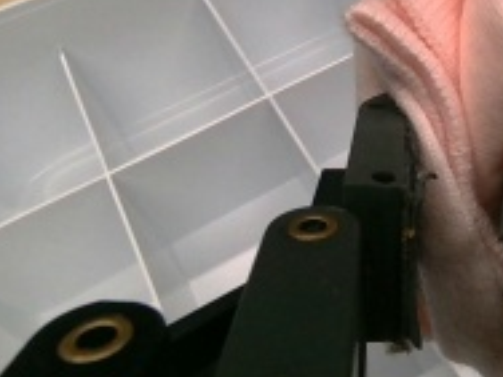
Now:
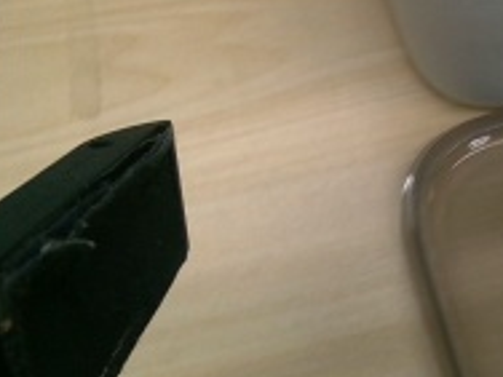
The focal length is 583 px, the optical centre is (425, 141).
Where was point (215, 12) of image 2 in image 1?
out of view
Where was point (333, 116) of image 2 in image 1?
out of view
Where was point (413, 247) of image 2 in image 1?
out of view
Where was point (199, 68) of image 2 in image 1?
out of view
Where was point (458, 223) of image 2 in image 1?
out of view
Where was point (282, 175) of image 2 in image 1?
out of view
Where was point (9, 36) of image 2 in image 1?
out of view
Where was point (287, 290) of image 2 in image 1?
out of view
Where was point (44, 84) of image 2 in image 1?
out of view
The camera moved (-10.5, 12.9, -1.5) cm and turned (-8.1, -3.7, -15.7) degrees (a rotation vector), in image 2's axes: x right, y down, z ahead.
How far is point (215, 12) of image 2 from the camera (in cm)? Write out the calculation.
Same point in image 1: out of view, so can't triangulate
Depth by eye ~ 21.4 cm
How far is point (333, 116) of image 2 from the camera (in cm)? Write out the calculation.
Same point in image 1: out of view, so can't triangulate
Depth by eye ~ 19.6 cm
